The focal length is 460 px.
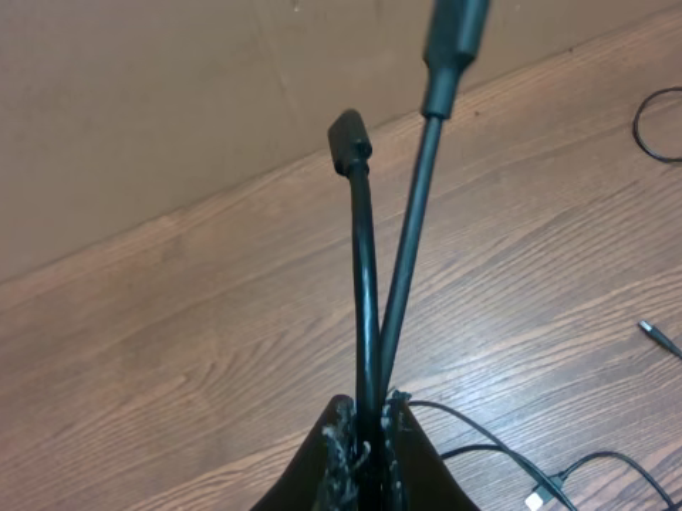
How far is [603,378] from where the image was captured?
1.585 ft

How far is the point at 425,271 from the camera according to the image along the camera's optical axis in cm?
58.5

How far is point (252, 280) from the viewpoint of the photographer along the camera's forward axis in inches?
24.92

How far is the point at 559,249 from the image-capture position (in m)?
0.561

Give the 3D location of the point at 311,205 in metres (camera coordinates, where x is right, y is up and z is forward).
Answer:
(-0.041, 0.073, 0.671)

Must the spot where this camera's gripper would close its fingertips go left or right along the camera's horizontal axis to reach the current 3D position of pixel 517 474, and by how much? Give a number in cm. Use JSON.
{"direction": "right", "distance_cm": 17.6}

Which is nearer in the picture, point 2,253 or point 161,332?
point 161,332

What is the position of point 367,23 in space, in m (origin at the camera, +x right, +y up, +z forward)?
(0.033, 0.289, 0.571)

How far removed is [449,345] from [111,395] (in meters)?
0.427

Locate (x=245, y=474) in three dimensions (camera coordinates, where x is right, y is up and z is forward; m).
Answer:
(-0.106, -0.244, 0.519)

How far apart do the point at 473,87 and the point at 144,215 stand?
1.773 ft

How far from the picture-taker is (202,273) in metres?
0.655

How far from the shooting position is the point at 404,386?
52.5cm

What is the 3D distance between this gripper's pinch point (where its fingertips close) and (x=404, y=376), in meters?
0.454

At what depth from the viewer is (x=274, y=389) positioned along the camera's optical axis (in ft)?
1.828

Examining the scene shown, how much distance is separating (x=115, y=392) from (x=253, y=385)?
18.2 centimetres

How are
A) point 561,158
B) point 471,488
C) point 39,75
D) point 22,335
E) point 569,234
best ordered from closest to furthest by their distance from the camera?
point 471,488 → point 39,75 → point 569,234 → point 561,158 → point 22,335

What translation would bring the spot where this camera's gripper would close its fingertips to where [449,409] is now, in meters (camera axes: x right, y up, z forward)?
(0.115, -0.137, 0.409)

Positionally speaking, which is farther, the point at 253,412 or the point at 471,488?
the point at 253,412

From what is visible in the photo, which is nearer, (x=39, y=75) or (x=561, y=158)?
(x=39, y=75)

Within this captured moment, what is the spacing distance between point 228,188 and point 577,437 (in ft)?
1.873

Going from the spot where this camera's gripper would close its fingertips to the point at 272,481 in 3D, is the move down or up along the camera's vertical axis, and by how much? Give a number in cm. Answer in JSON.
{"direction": "down", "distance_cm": 21.4}

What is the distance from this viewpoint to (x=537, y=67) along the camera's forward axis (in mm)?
703

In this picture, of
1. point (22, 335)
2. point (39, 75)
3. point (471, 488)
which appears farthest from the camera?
point (22, 335)

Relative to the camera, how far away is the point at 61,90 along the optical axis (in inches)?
20.59

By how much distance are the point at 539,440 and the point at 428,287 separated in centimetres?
21.2

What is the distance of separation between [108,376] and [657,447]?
0.643m
